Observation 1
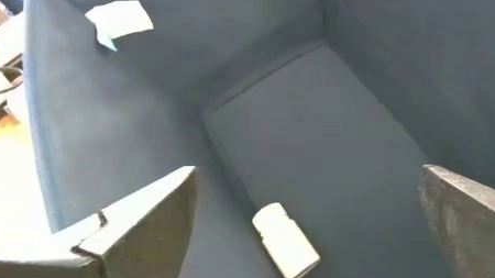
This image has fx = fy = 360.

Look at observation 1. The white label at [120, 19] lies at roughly 316 mm from the camera.
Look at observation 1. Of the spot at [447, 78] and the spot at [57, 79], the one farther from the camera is the spot at [447, 78].
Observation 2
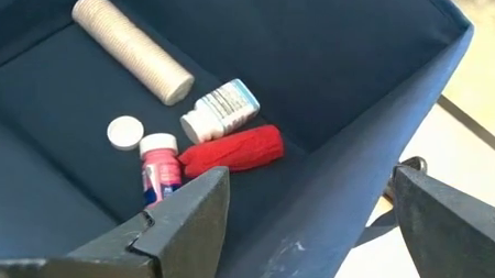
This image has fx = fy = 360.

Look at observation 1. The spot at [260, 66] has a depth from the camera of 460 mm.
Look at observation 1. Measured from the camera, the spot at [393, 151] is 391 mm away.
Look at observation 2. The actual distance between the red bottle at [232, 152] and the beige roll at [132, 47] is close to 166 mm.
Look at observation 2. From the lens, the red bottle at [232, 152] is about 394 mm away.
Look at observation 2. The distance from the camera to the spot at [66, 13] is 440 mm.
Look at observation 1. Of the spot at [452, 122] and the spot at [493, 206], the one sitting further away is the spot at [452, 122].
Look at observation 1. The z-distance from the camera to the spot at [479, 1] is 215 mm.
